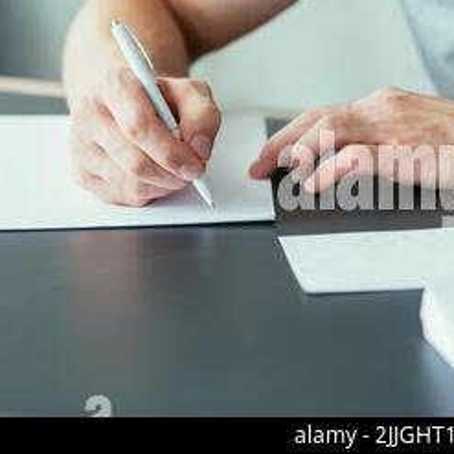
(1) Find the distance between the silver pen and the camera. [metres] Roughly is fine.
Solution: It's 1.2 meters away.
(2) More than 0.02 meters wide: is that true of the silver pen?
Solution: No.
